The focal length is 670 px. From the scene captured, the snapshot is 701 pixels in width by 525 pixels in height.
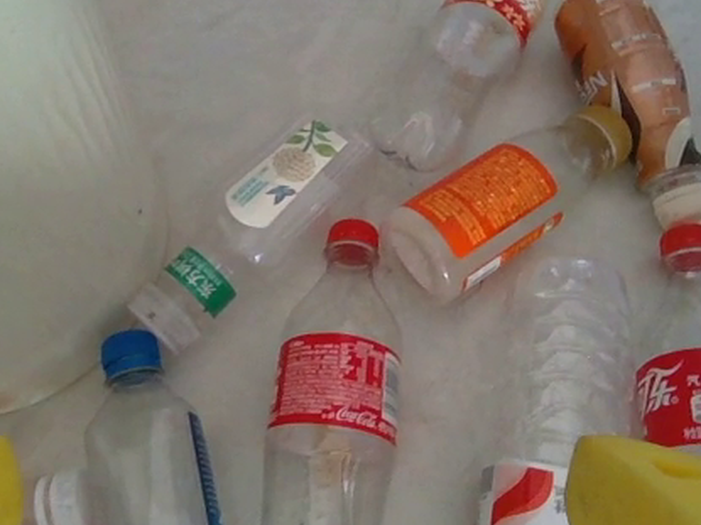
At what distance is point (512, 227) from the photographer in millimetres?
357

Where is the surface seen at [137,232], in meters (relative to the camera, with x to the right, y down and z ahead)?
(-0.115, -0.016, 0.348)

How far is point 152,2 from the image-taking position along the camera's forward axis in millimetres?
506

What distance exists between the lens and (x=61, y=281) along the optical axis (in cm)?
29.7

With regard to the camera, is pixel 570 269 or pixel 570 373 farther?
pixel 570 269

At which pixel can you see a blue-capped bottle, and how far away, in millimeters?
(154,481), 306 millimeters

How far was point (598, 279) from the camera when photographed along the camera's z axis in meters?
0.38

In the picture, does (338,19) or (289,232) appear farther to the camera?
(338,19)

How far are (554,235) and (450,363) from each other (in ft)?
0.35

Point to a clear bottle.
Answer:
(553, 473)

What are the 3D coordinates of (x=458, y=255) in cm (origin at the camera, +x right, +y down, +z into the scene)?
(5.4, -0.4, 34.5)

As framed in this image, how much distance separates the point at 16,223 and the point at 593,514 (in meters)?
0.23

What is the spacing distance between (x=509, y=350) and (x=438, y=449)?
6.9cm

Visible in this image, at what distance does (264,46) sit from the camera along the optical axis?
1.587ft

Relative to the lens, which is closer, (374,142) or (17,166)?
(17,166)

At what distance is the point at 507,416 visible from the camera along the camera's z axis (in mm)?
354

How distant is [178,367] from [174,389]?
0.01 m

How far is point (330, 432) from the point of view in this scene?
306mm

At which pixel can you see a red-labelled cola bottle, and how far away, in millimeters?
(333,389), 313 millimeters

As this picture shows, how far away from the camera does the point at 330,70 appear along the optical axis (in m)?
0.47
